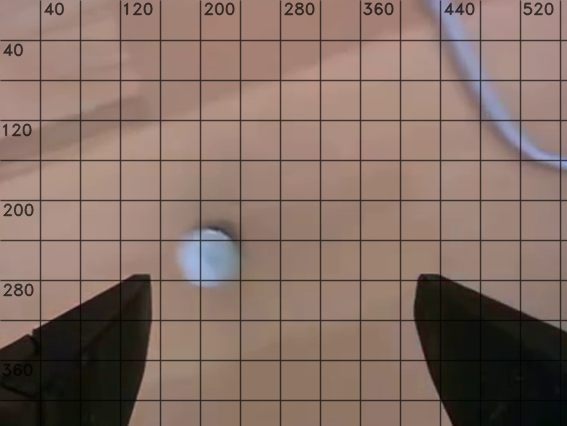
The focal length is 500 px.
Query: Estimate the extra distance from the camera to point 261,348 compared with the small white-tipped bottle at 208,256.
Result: 0.029 m
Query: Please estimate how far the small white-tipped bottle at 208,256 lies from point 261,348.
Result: 0.050 m
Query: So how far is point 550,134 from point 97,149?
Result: 0.169 m
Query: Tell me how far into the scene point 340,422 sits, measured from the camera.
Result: 0.198 m
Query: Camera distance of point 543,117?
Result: 0.195 m
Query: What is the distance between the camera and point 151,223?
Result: 0.186 m
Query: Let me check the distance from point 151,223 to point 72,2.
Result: 0.088 m
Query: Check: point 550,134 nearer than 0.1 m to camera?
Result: no
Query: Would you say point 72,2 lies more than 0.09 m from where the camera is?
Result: yes
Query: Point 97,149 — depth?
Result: 0.182 m
